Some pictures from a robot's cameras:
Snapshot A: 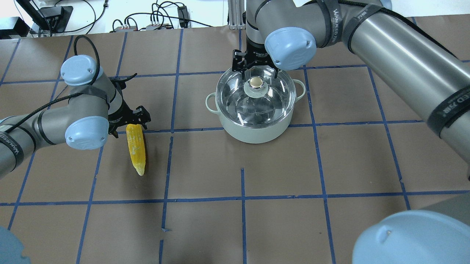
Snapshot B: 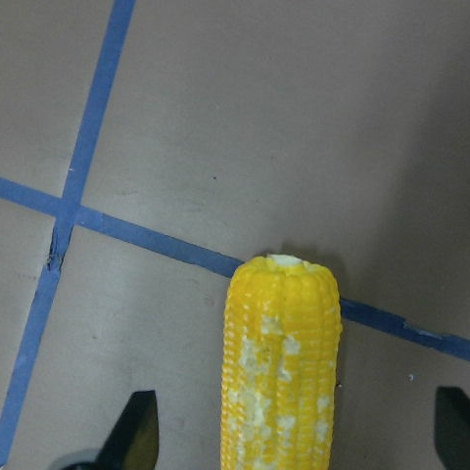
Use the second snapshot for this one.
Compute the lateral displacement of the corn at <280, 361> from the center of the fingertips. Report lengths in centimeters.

left by 0.3

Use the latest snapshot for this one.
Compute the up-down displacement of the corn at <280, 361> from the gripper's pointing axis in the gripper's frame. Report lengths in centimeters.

up by 0.5

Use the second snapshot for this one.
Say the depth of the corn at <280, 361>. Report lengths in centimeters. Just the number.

18.1

